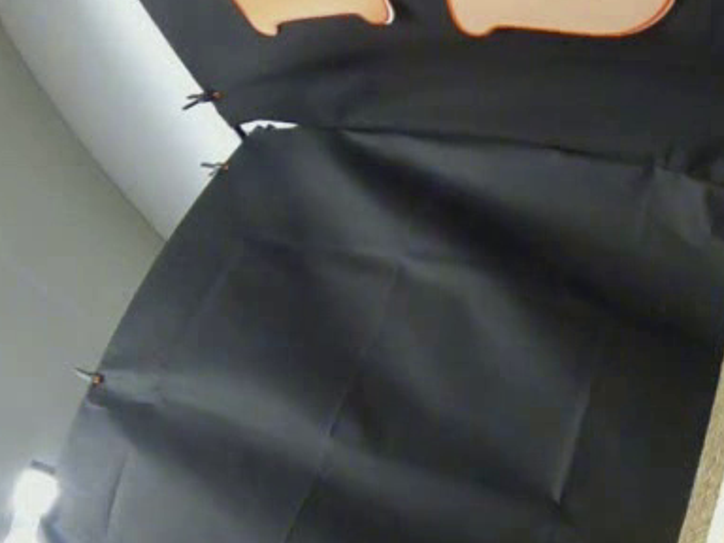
Query: i need the depth for the black cloth wall at pixel (402, 459)
Measure in cm. Digits only.
Result: 84.8
Query: So how far away from us is the spot at (653, 498) in this picture, in cm? Digits only.
Result: 69.2
Query: Determine whether the spot at (332, 295) or the spot at (276, 132) is closer to the camera.
Result: spot at (332, 295)
